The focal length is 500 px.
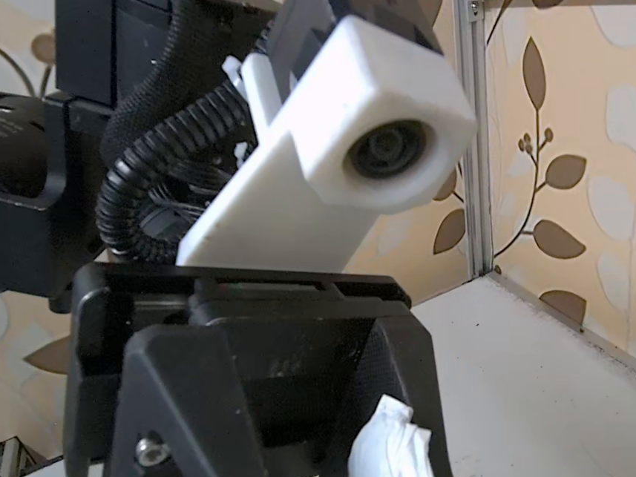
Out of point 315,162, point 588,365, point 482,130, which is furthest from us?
point 482,130

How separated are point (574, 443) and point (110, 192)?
20.22 inches

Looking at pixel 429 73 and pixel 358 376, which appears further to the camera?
pixel 358 376

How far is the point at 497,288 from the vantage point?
0.78m

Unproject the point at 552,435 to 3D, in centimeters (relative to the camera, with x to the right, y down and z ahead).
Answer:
(26.1, 20.4, 49.8)

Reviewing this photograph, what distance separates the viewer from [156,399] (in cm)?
11.9

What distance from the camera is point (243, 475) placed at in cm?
10.9

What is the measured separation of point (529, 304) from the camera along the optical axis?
72.3cm

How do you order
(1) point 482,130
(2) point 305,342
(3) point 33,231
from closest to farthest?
(2) point 305,342 < (3) point 33,231 < (1) point 482,130

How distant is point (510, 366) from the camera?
0.61 meters

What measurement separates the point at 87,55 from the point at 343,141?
13.6 cm

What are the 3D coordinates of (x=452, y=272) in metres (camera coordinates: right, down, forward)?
(0.245, 0.056, 0.872)

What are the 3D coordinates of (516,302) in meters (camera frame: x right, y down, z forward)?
(0.313, 0.091, 0.735)

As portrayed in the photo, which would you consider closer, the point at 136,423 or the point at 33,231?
the point at 136,423

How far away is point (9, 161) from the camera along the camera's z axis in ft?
0.70

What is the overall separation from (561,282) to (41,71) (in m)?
0.68

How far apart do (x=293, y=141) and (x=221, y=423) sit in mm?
63

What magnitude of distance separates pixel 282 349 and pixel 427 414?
0.150 ft

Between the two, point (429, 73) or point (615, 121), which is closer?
point (429, 73)

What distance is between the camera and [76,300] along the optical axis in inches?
5.64

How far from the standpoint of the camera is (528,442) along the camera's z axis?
1.638 feet

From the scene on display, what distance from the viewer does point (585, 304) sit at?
0.65 meters

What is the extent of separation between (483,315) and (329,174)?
681 millimetres
